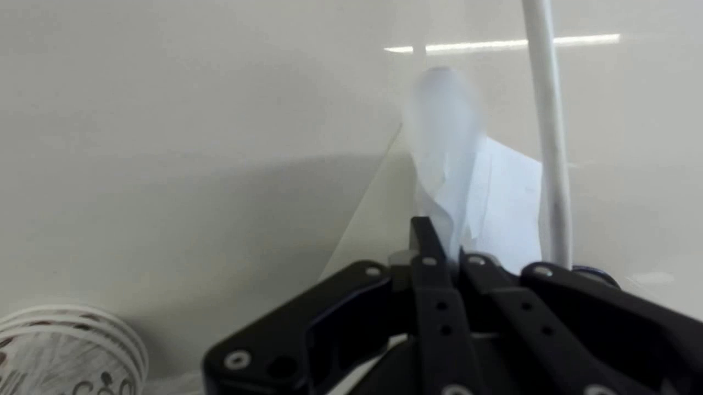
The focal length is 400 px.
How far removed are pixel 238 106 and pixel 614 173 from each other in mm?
257

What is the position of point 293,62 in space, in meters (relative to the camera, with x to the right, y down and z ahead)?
(-0.031, -0.070, 0.207)

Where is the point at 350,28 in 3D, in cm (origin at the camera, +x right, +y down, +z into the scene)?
(-0.2, -8.8, 20.7)

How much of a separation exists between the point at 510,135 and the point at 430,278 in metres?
0.165

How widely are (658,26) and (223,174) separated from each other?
0.276 meters

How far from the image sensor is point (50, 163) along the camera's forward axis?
0.199m

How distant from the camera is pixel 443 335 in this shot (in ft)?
0.284

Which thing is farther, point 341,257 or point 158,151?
point 341,257

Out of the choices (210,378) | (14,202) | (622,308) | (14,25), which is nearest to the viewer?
(210,378)

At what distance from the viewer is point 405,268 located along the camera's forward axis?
0.431 feet

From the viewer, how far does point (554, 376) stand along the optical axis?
7.4 centimetres

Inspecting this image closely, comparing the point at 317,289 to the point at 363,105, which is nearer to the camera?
the point at 317,289

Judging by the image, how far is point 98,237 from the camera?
0.218 metres

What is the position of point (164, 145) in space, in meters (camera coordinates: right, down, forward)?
(-0.097, -0.028, 0.207)

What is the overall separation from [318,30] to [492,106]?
0.111m

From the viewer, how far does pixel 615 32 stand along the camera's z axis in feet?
0.796

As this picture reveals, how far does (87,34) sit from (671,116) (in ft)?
1.150

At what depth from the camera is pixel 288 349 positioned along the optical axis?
0.089 meters

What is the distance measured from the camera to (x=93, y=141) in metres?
0.199

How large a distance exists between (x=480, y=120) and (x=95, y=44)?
20.4 centimetres

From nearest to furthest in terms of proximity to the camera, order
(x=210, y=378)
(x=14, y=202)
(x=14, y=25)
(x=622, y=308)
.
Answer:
1. (x=210, y=378)
2. (x=622, y=308)
3. (x=14, y=25)
4. (x=14, y=202)

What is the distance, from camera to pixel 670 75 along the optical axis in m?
0.263
